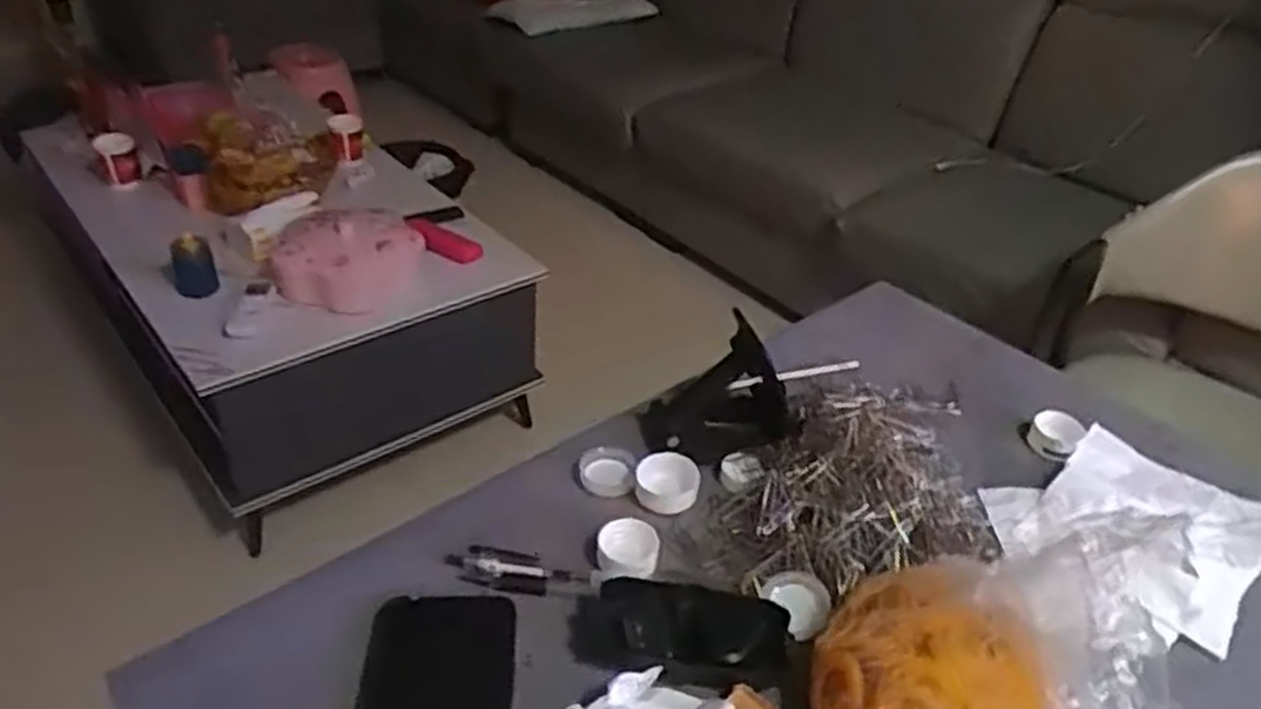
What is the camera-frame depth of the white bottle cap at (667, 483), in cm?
61.2
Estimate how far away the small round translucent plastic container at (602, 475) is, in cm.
62.9
